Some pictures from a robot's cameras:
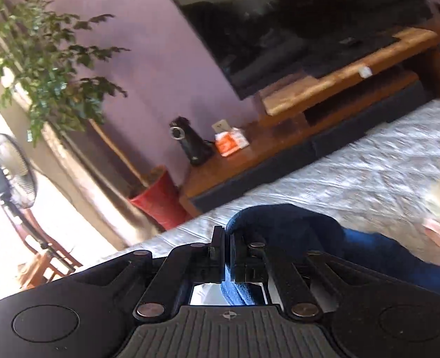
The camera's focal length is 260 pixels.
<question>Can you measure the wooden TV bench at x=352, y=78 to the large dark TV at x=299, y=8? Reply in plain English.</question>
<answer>Taking depth into account, the wooden TV bench at x=352, y=78 and the large dark TV at x=299, y=8 are 349 millimeters apart.</answer>
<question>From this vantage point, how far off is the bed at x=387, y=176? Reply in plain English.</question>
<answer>The z-distance from the camera to the bed at x=387, y=176 is 386 millimeters.</answer>
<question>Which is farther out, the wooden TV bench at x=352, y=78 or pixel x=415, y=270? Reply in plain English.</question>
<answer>Of the wooden TV bench at x=352, y=78 and pixel x=415, y=270, the one sitting further away is the wooden TV bench at x=352, y=78.</answer>
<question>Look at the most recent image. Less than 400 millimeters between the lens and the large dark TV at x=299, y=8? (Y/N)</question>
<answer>N</answer>
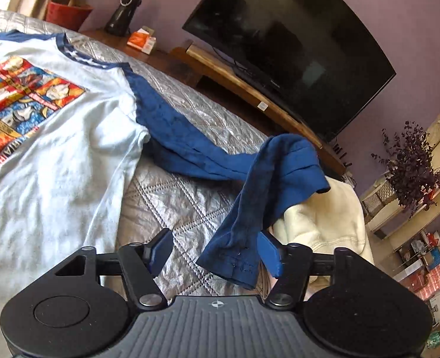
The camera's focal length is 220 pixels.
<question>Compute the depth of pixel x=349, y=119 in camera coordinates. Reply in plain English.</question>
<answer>The distance from the camera to pixel x=349, y=119 is 1194 millimeters.</answer>
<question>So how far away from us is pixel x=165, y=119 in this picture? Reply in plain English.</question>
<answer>Looking through the camera, pixel x=165, y=119 is about 275 millimeters away.</answer>
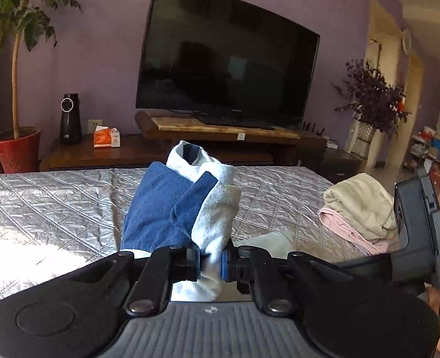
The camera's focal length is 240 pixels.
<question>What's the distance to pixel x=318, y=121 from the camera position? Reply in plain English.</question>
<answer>In camera coordinates, pixel x=318, y=121 has a depth of 1902 millimeters.</answer>
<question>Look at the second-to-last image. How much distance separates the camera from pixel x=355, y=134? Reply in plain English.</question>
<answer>The distance between the lens and pixel x=355, y=134 is 1520 millimeters.</answer>
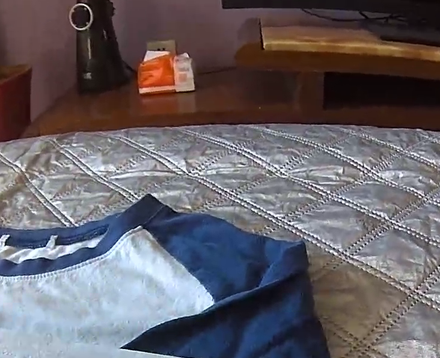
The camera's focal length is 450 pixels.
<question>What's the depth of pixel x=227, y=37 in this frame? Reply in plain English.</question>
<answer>Pixel x=227, y=37 appears at a camera distance of 1253 millimeters.</answer>
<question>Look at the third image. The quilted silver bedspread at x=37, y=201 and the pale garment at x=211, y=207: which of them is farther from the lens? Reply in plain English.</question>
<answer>From the camera's viewpoint, the farther of the quilted silver bedspread at x=37, y=201 and the pale garment at x=211, y=207 is the quilted silver bedspread.</answer>
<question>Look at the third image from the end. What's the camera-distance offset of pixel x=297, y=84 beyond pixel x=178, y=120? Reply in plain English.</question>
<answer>The depth of pixel x=297, y=84 minus the depth of pixel x=178, y=120 comes out to 775 millimeters.</answer>
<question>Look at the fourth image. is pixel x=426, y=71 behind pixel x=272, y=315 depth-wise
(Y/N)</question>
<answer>Y</answer>
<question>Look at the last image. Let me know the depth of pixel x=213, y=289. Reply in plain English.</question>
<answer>The distance from the camera to pixel x=213, y=289 is 229 millimeters.</answer>
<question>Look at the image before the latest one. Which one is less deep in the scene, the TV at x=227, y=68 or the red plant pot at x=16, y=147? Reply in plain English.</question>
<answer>Weighing the TV at x=227, y=68 against the red plant pot at x=16, y=147 for camera distance, the nearer is the red plant pot.</answer>
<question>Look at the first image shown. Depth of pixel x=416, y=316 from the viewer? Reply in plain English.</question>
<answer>From where the picture was taken, pixel x=416, y=316 is about 44 millimeters away.</answer>
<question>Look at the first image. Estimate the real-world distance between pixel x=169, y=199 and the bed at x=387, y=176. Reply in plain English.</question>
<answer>A string stretched from pixel x=169, y=199 to the bed at x=387, y=176 would measure 979 millimeters.</answer>
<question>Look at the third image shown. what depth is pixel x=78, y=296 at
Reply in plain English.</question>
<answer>The camera sees pixel x=78, y=296 at a depth of 56 millimeters.</answer>
